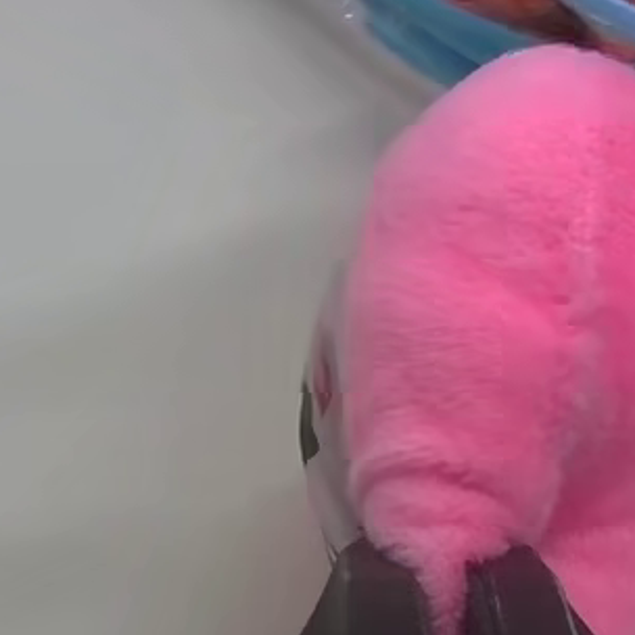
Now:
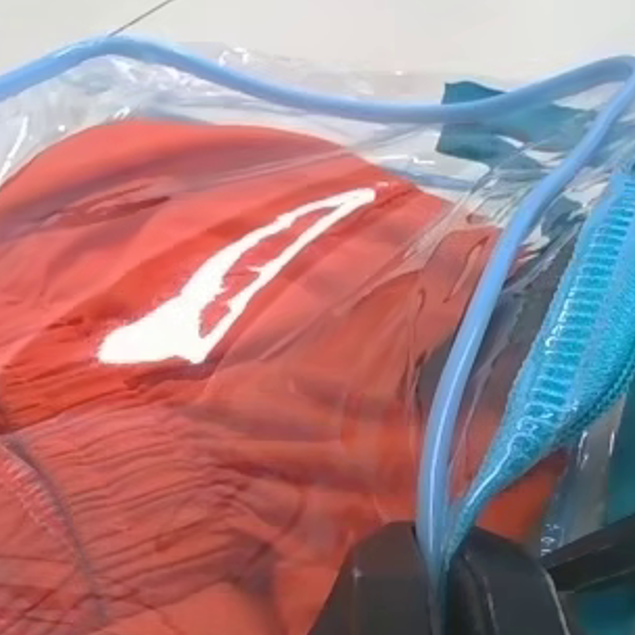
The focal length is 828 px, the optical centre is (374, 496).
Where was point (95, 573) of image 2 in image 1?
out of view
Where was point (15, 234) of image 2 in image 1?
out of view
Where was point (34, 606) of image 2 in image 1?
out of view
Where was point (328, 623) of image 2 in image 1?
on the gripper
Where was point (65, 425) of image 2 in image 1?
out of view
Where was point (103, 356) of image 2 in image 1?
out of view
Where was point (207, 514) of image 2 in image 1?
out of view
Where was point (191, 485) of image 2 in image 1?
out of view
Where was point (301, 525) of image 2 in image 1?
out of view
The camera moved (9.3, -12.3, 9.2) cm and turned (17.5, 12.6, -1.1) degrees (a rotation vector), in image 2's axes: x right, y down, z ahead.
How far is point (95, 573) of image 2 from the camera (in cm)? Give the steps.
In image 1: out of view, so can't triangulate
Depth by eye: about 14.1 cm
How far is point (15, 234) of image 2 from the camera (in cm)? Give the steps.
In image 1: out of view, so can't triangulate
Depth by eye: about 20.0 cm
